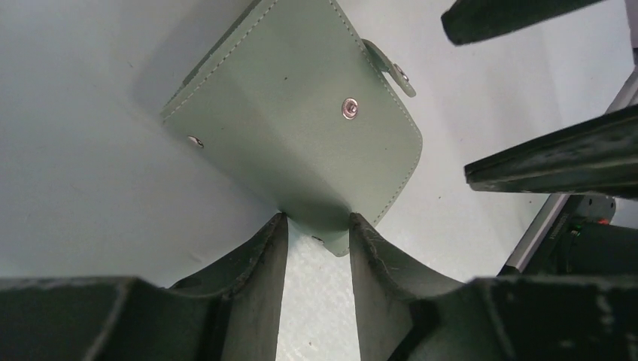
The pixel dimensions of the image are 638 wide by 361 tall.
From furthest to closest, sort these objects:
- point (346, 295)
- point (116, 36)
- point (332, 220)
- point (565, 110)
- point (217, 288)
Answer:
point (565, 110), point (346, 295), point (332, 220), point (116, 36), point (217, 288)

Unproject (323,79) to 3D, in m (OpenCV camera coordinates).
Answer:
(0.001, -0.041, 0.129)

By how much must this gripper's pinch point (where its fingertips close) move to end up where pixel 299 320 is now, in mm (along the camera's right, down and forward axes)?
(-9, 52, 14)

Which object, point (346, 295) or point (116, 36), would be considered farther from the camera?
point (346, 295)

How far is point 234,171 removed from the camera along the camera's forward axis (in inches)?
5.07

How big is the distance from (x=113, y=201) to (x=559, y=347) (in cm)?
13.2

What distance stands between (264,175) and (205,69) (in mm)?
45

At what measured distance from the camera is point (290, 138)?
12.8cm

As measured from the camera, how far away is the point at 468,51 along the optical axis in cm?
21.7

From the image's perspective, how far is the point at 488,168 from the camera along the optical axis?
76 mm

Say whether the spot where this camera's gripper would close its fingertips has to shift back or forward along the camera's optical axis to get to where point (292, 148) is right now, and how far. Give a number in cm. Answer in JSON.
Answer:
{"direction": "back", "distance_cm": 2.0}

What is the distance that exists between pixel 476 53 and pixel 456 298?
0.228 metres

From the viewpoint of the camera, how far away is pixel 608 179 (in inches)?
2.60

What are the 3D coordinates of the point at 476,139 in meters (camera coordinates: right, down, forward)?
(0.110, -0.030, 0.228)

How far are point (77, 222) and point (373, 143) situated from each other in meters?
0.120

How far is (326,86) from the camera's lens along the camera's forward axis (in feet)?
0.427

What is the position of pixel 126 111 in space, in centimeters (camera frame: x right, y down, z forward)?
(-7.1, -2.6, 11.8)

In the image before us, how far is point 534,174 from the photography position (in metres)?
0.069

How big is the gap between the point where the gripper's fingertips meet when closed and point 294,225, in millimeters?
12

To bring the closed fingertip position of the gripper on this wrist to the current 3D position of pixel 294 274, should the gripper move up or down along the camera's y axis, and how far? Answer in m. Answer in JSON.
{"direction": "down", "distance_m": 0.028}

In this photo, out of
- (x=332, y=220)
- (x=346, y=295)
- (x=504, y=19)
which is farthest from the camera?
(x=346, y=295)

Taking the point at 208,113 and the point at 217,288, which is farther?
the point at 208,113

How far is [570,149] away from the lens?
0.204 feet

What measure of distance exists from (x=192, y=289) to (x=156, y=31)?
101mm

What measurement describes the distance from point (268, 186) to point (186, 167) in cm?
3.4

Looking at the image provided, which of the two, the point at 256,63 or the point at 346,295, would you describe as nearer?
the point at 256,63

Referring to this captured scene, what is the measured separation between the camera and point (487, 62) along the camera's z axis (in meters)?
0.229
